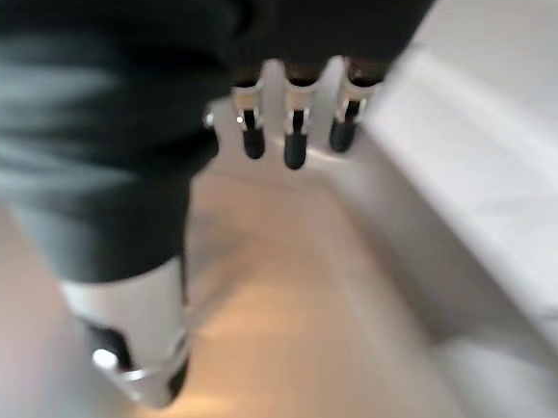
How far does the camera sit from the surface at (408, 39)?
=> 79 millimetres
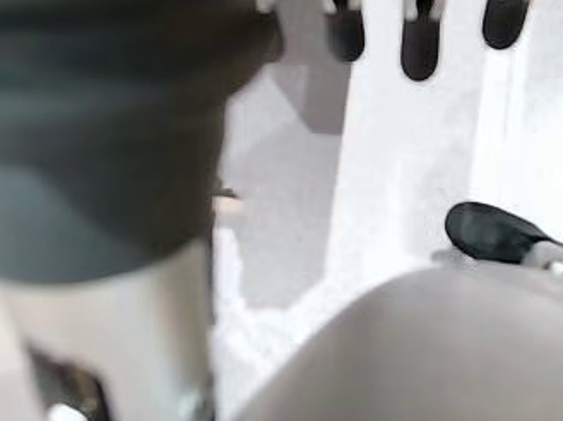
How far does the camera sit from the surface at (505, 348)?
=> 143 millimetres
